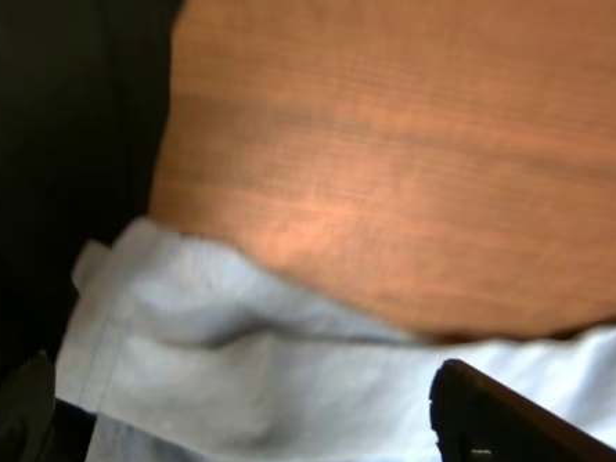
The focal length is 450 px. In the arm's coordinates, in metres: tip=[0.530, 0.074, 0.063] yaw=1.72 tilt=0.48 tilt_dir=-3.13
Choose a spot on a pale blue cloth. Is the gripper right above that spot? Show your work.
Pale blue cloth: at (227, 370)
Where the gripper would land: (231, 319)
Gap right in the picture ≈ -0.001 m
Gap up in the picture ≈ -0.016 m
Picture right, in the arm's axes = (cos(yaw), sin(yaw)) = (cos(1.72), sin(1.72)) = (-0.149, 0.989)
Picture up, in the arm's axes = (-sin(yaw), cos(yaw)) = (-0.989, -0.149)
Move = gap right × picture right + gap up × picture up = -0.001 × (-0.149, 0.989) + (-0.016) × (-0.989, -0.149) = (0.016, 0.001) m
Target = tip + move = (0.530, 0.074) + (0.016, 0.001) = (0.546, 0.075) m
Length of the move = √(0.016² + 0.001²) = 0.016 m
Lined up (within 0.02 m)? 0.016 < 0.02, so yes
